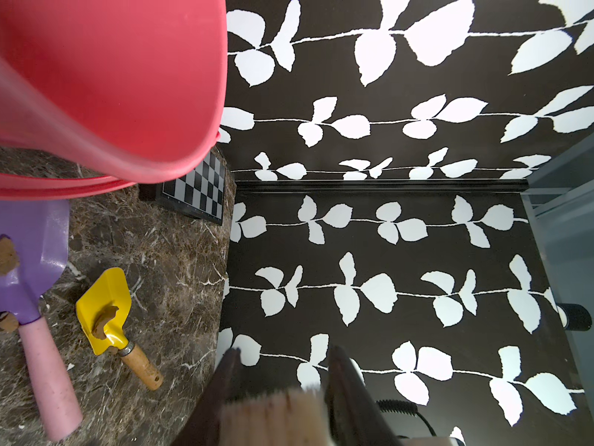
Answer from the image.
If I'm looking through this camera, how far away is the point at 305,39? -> Around 446 mm.
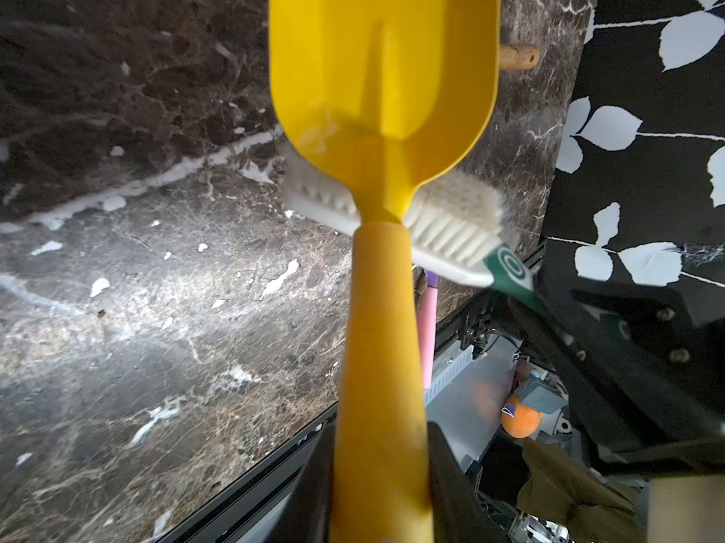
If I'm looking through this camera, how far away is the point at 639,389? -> Around 121 mm.
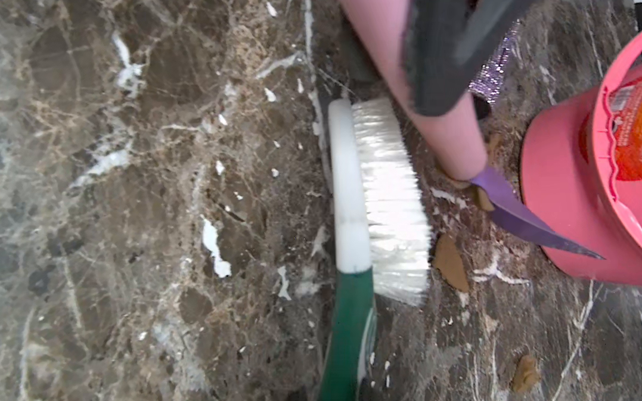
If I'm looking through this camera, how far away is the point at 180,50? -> Around 222 mm.
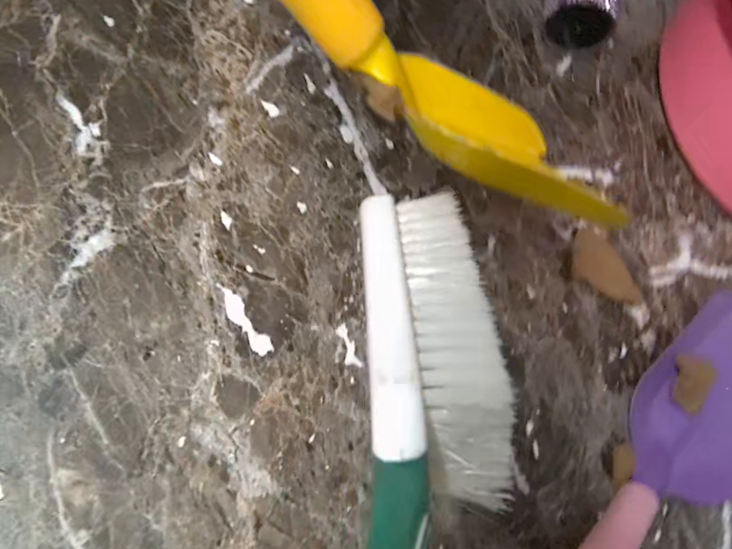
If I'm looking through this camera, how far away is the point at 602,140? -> Around 331 mm.
